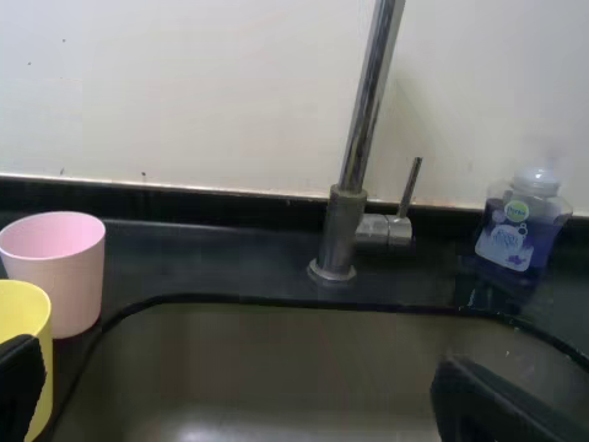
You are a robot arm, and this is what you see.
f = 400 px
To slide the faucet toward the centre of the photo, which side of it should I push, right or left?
right
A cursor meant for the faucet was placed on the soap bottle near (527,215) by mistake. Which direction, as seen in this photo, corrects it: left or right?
left
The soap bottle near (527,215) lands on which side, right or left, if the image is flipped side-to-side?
left
